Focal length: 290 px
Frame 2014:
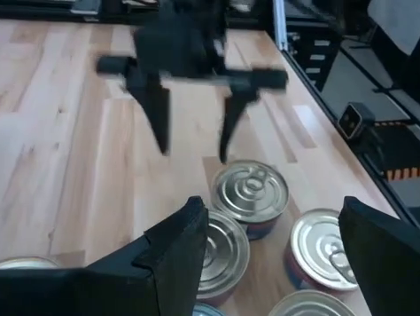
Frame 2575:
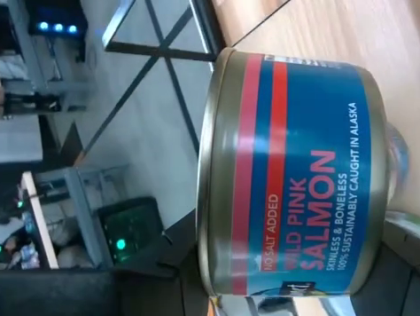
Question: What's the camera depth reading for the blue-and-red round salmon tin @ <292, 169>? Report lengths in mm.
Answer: 67

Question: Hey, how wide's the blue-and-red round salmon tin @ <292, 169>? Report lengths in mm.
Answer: 47

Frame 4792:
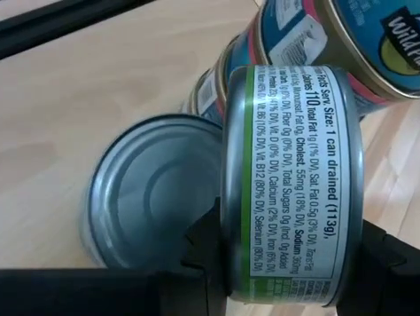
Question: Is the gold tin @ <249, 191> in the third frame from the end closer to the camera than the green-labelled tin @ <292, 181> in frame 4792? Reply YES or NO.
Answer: NO

